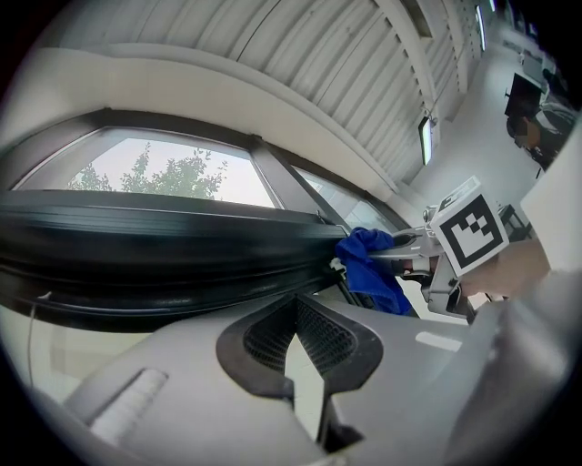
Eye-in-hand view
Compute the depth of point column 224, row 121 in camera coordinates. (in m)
Around 0.624 meters
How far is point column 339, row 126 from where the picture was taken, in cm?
Around 101.2 centimeters
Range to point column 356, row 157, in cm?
Around 127.9 centimeters
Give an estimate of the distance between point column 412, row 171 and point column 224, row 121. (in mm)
Around 3526 millimeters
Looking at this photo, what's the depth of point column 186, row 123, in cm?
Around 51.8 centimeters
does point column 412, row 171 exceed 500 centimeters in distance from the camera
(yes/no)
No
